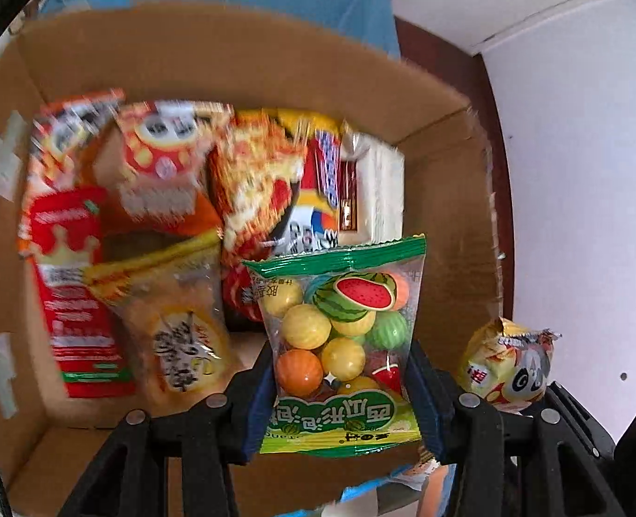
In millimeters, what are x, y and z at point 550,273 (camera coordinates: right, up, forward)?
(1246, -69, 1158)

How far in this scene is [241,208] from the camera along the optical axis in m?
0.157

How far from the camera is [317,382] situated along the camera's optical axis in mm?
89

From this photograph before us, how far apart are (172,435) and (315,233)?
0.450 ft

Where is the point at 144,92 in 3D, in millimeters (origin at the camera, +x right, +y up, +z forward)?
(-125, 117, 148)

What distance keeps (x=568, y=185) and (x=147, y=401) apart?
5.617ft

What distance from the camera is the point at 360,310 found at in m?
0.092

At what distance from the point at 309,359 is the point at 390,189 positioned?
0.153 m

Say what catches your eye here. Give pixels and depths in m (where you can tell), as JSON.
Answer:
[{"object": "clear fruit-candy bag", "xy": [338, 341]}, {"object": "white wall", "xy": [618, 163]}, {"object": "open cardboard box", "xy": [208, 61], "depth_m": 0.139}, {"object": "orange-yellow pack", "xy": [180, 327]}, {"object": "red pack", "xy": [73, 289]}]

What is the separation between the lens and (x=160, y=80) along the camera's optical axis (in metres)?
0.143

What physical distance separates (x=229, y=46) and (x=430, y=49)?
1.819 meters

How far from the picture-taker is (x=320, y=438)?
8.8cm

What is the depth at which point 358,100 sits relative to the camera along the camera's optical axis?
0.195m

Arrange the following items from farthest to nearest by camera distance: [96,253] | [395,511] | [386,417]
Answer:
[395,511]
[96,253]
[386,417]

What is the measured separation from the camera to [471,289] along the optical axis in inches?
7.04

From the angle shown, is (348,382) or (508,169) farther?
(508,169)

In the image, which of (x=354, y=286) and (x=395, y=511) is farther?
(x=395, y=511)

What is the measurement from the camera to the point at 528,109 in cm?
116.8
